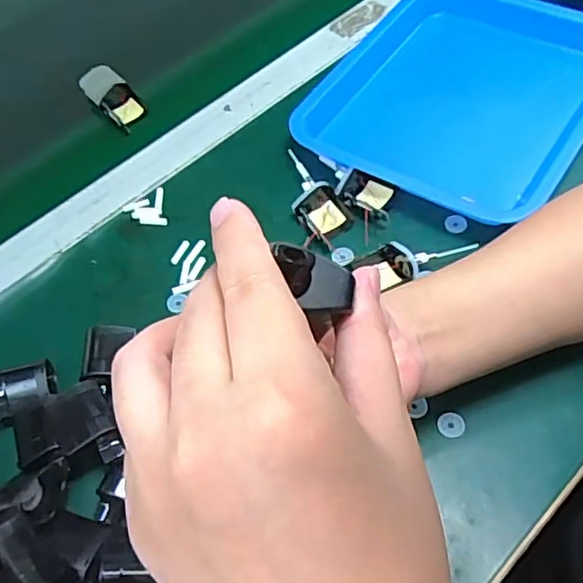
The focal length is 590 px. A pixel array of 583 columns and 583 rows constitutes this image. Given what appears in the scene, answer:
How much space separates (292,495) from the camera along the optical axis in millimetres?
140

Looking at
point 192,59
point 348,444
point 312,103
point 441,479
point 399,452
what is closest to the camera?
point 348,444

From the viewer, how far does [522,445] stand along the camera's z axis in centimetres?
38.4

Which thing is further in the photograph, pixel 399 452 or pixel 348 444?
pixel 399 452

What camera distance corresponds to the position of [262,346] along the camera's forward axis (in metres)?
0.15

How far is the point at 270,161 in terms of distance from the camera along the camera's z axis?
549mm

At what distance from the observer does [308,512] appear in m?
0.14

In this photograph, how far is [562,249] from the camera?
36.0 cm

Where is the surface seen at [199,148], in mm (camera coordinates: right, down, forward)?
(-86, -132, 558)

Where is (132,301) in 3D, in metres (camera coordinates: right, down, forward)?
(-0.125, 0.009, 0.460)

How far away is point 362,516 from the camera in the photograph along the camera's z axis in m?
0.15

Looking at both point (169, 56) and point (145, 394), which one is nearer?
point (145, 394)

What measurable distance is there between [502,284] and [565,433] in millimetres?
118

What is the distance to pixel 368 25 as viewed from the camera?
2.155 feet

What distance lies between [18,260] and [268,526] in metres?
0.42

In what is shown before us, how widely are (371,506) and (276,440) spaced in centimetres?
3.2

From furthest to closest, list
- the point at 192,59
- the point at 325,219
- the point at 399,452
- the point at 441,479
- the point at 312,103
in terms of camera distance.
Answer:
the point at 192,59 > the point at 312,103 > the point at 325,219 > the point at 441,479 > the point at 399,452

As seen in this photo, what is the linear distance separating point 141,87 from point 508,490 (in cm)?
105.2

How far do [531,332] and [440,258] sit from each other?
0.12m

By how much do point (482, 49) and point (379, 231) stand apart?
25.3 centimetres

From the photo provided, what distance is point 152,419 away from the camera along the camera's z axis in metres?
0.17

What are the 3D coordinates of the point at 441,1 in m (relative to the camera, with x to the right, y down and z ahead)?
(0.151, -0.293, 0.630)

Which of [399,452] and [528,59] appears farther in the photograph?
[528,59]
